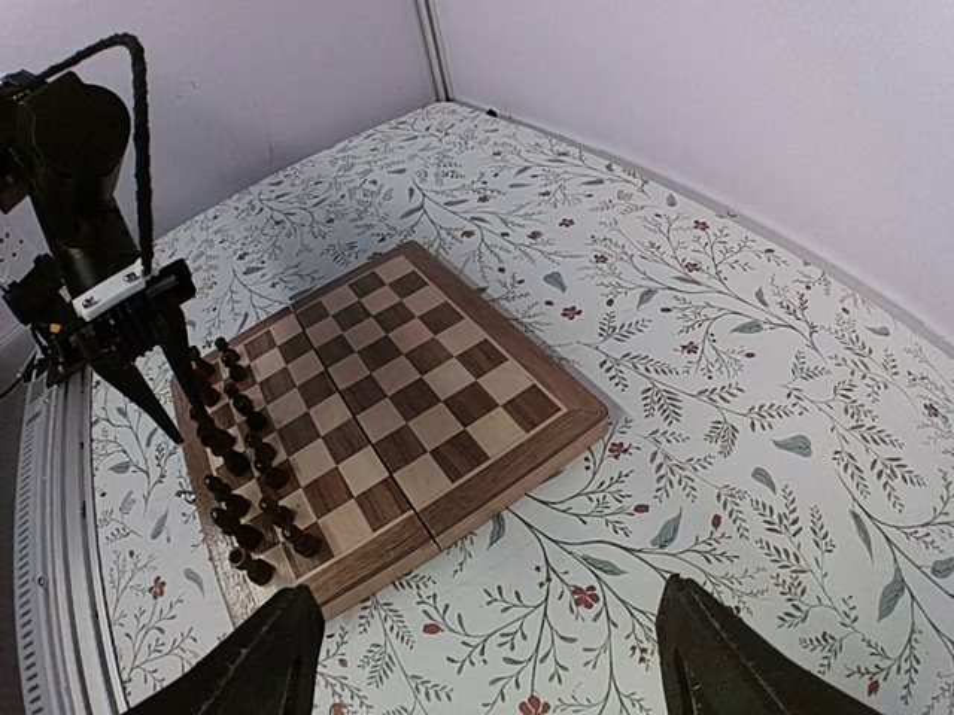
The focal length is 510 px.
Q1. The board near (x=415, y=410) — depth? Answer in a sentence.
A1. The board near (x=415, y=410) has a depth from the camera of 35.9 centimetres.

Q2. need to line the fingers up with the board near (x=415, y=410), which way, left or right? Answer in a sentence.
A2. Relative to the end effector, the board near (x=415, y=410) falls on the left.

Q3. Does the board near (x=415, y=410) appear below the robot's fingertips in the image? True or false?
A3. False.

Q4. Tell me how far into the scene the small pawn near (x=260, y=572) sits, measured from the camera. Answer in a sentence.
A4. The camera sees the small pawn near (x=260, y=572) at a depth of 27.8 centimetres.

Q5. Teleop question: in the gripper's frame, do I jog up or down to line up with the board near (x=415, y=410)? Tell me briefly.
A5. Shift down.

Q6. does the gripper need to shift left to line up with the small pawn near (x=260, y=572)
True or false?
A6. True

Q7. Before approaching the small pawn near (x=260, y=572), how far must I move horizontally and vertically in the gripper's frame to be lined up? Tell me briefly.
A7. Shift 13.8 centimetres to the left and 15.5 centimetres down.

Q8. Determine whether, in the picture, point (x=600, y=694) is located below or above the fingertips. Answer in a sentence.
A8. In the picture, point (x=600, y=694) is below the fingertips.

